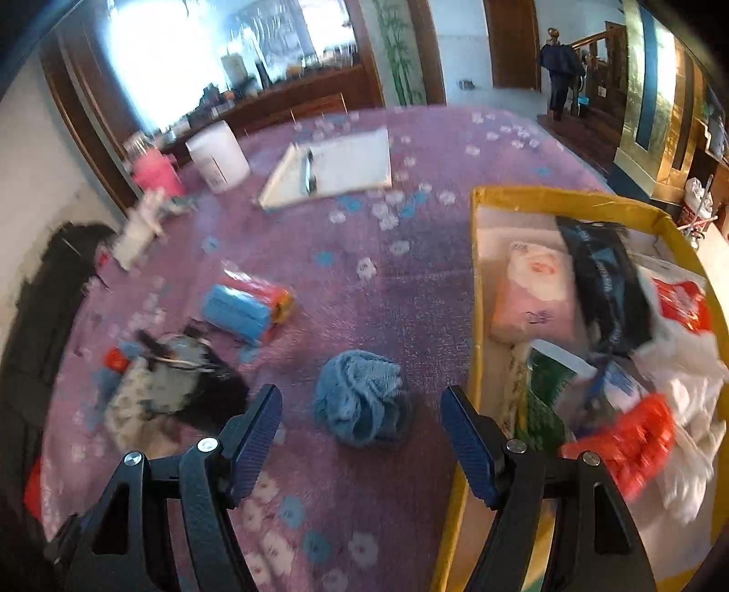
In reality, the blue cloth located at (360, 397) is 5.2 cm wide.
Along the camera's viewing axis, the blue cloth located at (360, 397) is 13.3 cm out.
